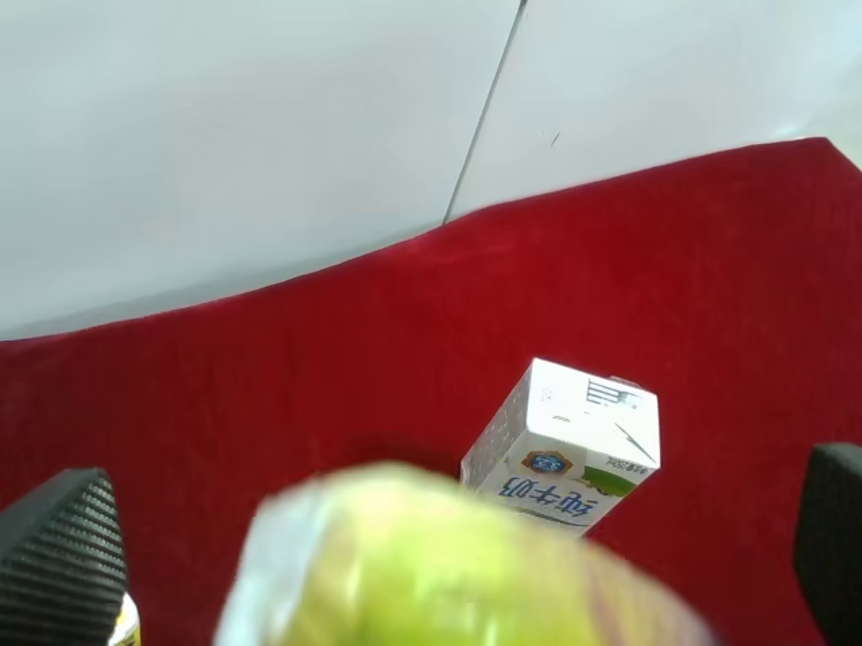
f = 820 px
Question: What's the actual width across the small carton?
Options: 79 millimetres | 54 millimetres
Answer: 79 millimetres

